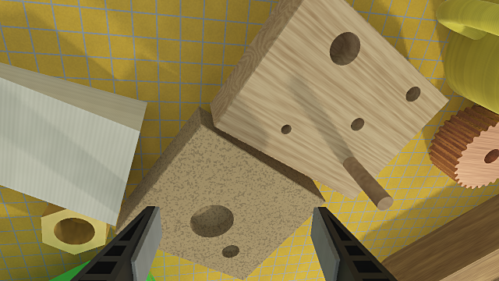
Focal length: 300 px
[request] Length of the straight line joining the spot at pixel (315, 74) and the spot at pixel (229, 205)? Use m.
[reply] 0.09 m
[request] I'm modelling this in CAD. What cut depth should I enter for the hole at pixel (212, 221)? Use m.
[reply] 0.01 m
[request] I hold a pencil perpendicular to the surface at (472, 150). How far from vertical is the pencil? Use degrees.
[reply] 0°
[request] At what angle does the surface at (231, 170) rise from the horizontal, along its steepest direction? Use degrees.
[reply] 0°
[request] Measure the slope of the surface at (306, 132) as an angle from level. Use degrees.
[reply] 0°
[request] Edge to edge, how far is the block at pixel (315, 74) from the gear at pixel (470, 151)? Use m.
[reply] 0.04 m
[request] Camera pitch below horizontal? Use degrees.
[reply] 58°
